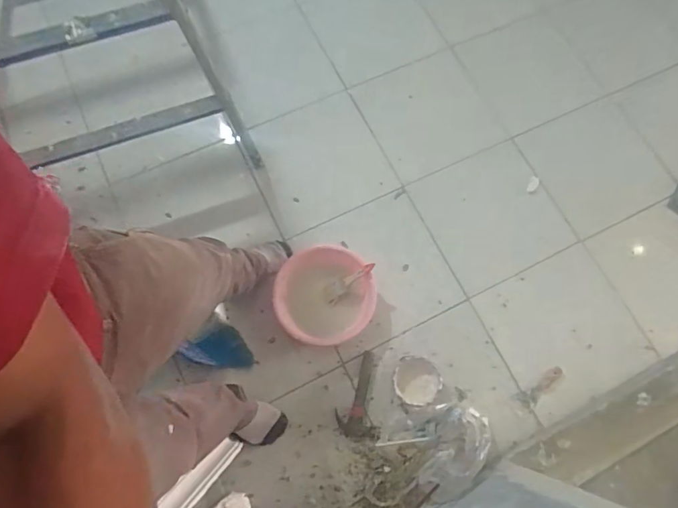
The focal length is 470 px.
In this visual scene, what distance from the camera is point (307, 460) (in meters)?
1.226

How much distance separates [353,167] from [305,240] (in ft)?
0.922

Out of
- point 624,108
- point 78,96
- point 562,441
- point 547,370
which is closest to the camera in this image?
point 562,441

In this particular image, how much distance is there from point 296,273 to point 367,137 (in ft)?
1.688

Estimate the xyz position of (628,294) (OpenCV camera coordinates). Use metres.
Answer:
(0.854, 0.120, 1.303)

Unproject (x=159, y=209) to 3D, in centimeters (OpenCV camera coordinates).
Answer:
(-53.7, -13.5, 146.5)

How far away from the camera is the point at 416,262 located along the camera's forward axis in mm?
1375

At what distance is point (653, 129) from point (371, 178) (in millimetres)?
872

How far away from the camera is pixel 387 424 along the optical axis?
4.010 ft

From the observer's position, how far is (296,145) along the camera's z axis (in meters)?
1.495

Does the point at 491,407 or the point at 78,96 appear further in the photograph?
the point at 78,96

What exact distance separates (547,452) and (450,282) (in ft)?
1.669

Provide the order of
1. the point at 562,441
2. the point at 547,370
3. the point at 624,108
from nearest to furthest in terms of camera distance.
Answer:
the point at 562,441 < the point at 547,370 < the point at 624,108

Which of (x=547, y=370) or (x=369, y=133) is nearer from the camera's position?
(x=547, y=370)

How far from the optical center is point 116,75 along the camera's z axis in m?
1.569

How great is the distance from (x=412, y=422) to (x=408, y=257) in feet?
1.528

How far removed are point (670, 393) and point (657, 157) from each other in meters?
0.708

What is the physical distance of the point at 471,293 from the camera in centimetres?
133.6

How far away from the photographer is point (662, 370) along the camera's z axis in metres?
1.190

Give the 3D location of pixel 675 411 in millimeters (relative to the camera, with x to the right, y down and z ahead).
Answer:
(859, 403, 1115)

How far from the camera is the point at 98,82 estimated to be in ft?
5.098

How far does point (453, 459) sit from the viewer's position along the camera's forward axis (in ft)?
3.578

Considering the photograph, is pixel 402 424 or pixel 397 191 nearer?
pixel 402 424
